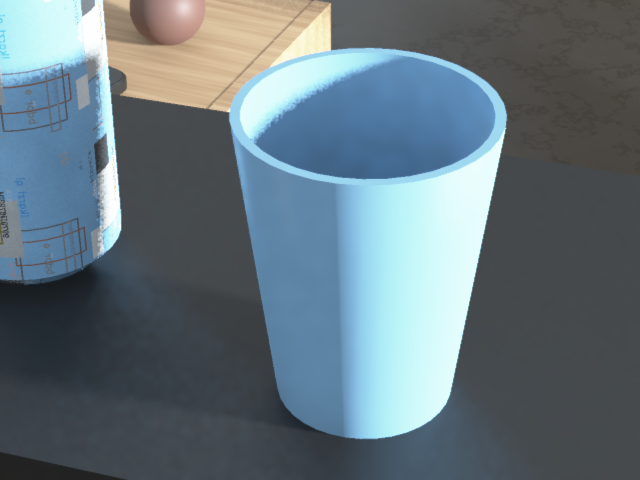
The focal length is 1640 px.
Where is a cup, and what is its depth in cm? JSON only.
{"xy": [366, 243], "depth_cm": 43.0}
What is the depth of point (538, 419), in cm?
48.6
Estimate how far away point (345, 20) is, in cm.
373.0
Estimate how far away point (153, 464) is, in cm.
47.0
